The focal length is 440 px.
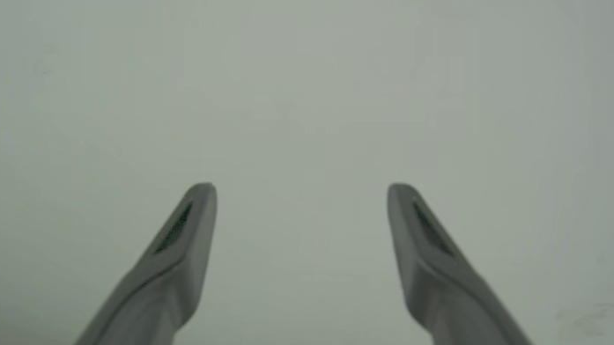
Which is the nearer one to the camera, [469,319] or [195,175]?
[469,319]

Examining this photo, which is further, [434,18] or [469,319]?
[434,18]

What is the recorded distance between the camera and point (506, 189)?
1.701 ft

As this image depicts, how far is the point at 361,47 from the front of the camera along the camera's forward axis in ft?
1.611

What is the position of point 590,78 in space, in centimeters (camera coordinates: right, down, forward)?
(32.0, -10.6, 49.2)

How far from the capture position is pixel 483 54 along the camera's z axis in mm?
490

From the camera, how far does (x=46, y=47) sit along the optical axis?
1.631 feet

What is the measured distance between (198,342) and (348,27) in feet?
1.429

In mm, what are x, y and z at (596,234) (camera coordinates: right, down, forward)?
(351, 75, 528)

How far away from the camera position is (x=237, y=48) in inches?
19.45

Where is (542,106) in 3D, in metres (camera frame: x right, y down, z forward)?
(0.268, -0.076, 0.499)

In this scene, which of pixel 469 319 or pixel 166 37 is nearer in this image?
pixel 469 319

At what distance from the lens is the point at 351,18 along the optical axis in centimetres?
48.5

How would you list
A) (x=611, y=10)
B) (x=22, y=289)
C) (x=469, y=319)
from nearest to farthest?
(x=469, y=319) < (x=611, y=10) < (x=22, y=289)

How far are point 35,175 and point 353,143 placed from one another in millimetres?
394

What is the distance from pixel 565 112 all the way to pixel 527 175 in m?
0.083

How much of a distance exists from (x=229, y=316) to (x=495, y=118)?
405mm

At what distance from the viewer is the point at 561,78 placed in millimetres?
493

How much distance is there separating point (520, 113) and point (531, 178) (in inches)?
3.07

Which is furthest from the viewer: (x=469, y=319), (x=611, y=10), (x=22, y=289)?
(x=22, y=289)

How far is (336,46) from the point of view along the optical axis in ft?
1.612

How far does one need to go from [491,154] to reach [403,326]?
24.0cm

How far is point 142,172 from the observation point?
52.2cm
